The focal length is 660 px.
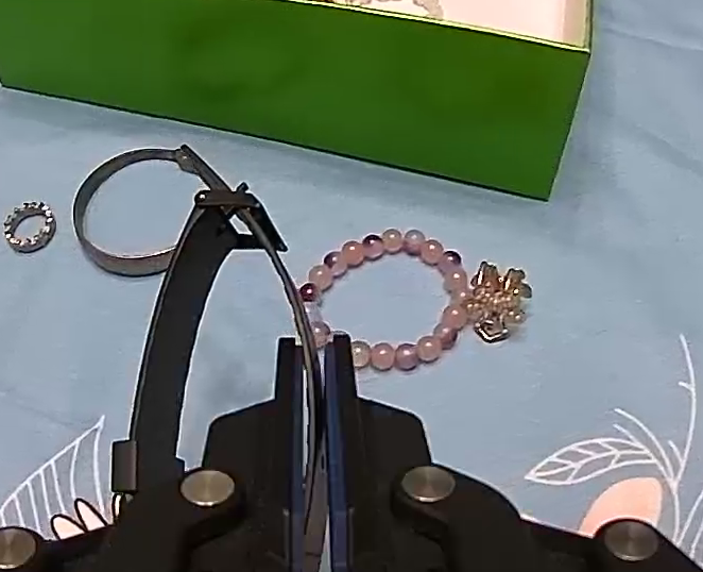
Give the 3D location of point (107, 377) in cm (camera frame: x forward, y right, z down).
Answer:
(20.7, -8.0, 3.2)

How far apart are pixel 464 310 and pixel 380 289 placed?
3.0 centimetres

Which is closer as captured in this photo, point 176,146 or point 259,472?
point 259,472

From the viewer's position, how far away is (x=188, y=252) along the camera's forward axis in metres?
0.136

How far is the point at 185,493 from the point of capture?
81 millimetres

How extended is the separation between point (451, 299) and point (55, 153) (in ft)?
0.591

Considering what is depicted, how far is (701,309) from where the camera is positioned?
0.218 metres

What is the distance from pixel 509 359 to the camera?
21.0 centimetres

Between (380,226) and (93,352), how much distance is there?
0.369 feet

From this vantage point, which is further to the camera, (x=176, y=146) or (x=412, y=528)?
(x=176, y=146)

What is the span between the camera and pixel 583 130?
0.268 m

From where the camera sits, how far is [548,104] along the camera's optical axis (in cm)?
20.6

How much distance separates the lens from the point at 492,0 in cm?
31.8

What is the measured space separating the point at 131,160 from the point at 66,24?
6.5 centimetres

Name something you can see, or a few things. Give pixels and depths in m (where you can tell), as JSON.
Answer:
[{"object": "small sparkly ring", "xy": [27, 230]}, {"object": "black watch", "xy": [179, 327], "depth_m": 0.136}, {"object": "grey bangle", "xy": [116, 230]}, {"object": "green box", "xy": [286, 71], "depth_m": 0.230}, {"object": "purple bead bracelet", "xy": [392, 290]}]

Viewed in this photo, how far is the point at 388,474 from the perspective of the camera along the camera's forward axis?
0.298 feet

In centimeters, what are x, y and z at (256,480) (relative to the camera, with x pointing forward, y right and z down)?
(8.9, -1.3, 2.8)

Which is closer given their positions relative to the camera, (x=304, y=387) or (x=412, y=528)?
(x=412, y=528)
